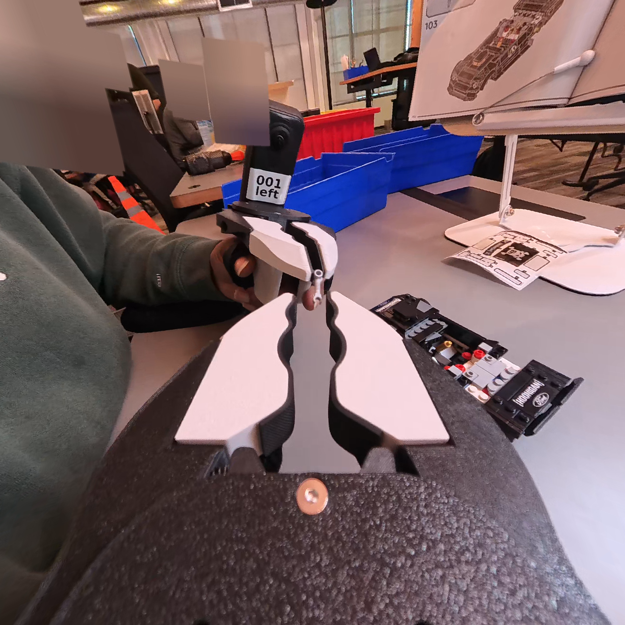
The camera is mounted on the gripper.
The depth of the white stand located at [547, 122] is 272 mm.
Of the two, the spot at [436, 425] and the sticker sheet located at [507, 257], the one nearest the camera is the spot at [436, 425].
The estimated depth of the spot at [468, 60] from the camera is 309 mm.
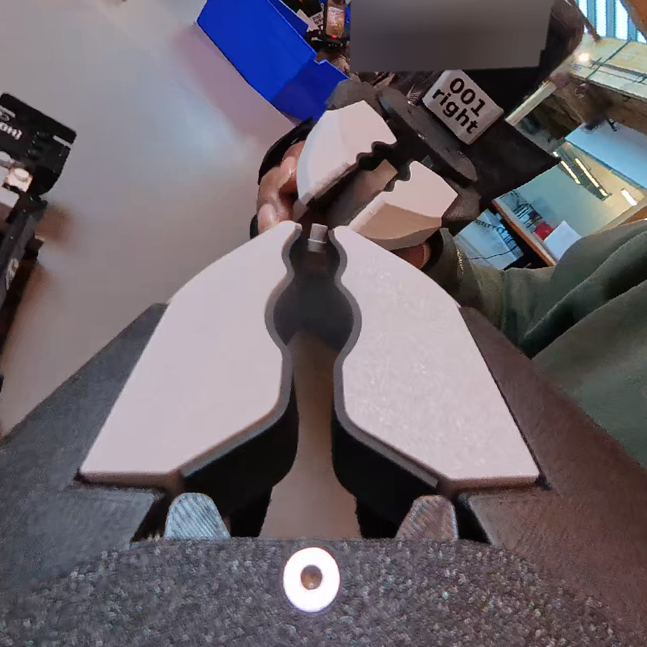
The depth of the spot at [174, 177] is 306 mm.
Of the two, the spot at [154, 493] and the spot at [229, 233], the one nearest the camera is the spot at [154, 493].
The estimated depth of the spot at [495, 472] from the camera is 68 mm.
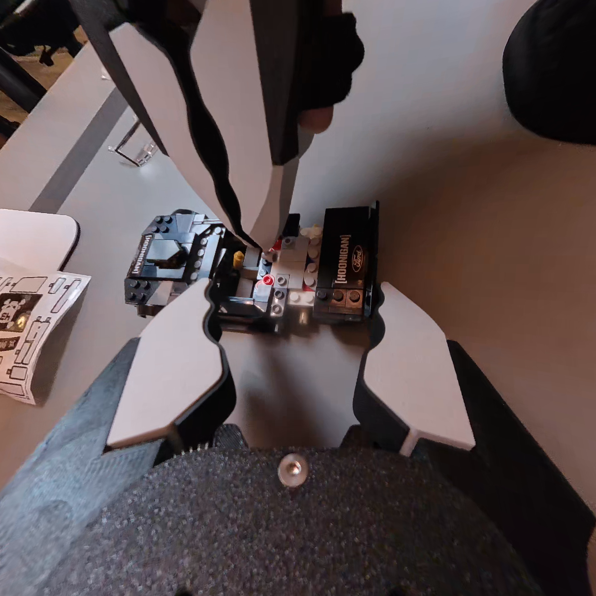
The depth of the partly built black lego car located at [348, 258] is 130 mm.
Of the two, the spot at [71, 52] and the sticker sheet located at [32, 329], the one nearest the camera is the sticker sheet located at [32, 329].
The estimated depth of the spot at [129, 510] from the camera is 43 mm.
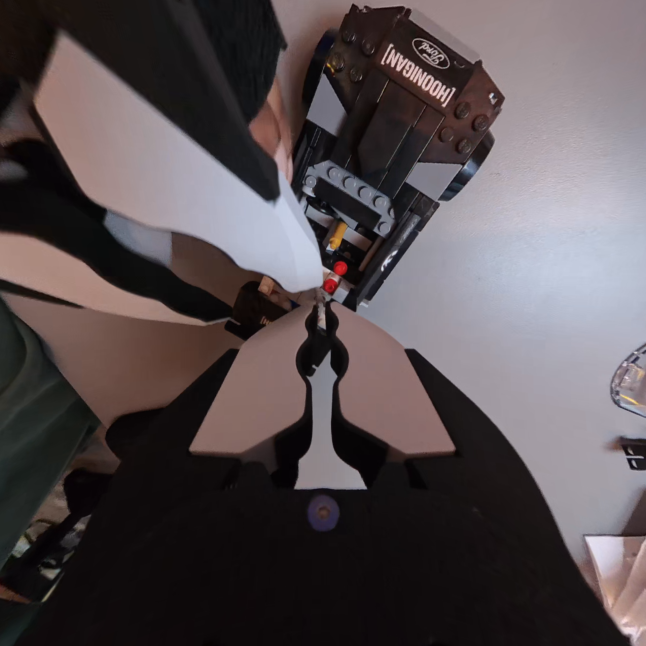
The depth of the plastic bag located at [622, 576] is 236 mm.
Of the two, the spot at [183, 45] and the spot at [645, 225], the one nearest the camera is the spot at [183, 45].
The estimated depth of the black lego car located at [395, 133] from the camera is 105 mm.
